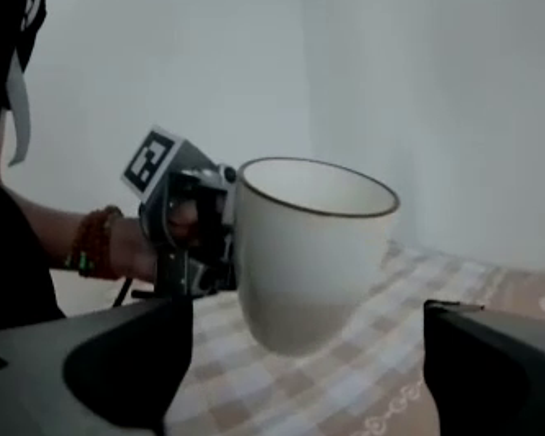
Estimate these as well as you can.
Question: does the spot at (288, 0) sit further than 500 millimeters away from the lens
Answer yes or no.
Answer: Yes

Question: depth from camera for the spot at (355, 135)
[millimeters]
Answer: 630

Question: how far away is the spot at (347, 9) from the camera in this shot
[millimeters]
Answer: 541

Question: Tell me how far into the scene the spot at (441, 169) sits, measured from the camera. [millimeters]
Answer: 444

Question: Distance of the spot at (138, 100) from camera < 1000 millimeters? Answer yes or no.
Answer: Yes

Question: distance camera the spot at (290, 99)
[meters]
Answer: 0.730

